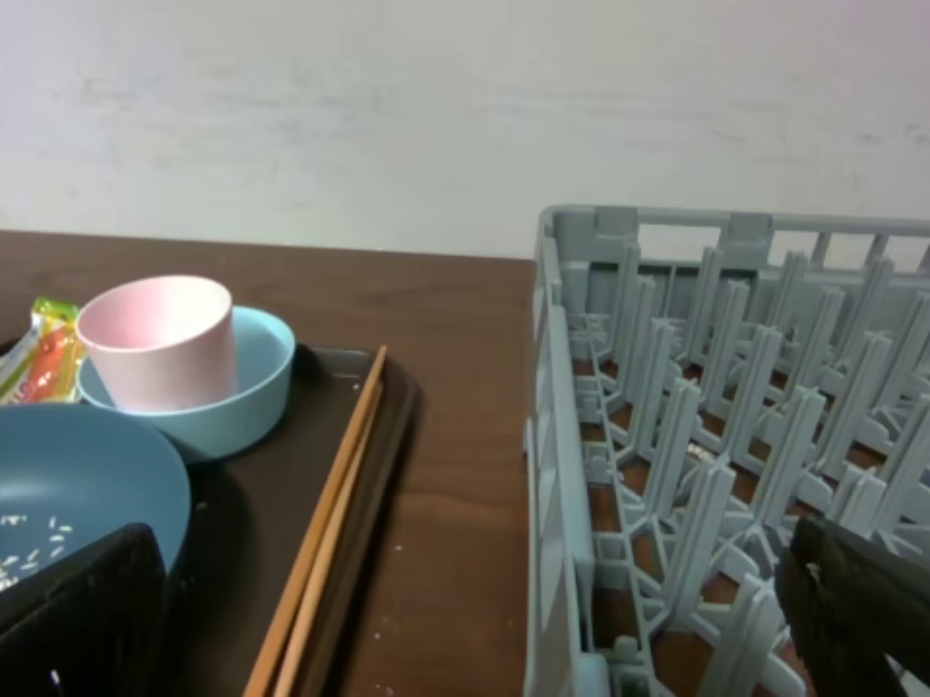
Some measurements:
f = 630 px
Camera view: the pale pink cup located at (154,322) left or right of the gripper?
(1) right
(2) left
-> (2)
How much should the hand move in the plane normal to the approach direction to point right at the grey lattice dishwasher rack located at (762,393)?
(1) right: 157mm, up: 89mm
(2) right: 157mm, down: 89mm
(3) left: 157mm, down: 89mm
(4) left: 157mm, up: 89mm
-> (2)
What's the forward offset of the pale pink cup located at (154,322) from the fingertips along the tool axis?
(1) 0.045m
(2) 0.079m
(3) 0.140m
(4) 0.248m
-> (4)
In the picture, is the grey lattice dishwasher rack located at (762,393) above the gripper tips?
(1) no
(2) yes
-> (2)
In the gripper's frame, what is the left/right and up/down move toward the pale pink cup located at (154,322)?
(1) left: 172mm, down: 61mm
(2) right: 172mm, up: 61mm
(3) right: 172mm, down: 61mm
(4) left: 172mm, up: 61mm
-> (1)
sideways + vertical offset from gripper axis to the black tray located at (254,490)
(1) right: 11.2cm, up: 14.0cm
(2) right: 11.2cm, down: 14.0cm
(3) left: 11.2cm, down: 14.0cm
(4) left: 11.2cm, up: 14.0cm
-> (3)
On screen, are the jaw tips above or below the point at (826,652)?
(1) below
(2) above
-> (2)
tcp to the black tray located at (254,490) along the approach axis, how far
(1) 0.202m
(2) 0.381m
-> (1)
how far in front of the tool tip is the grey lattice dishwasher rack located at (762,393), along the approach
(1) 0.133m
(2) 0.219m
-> (2)
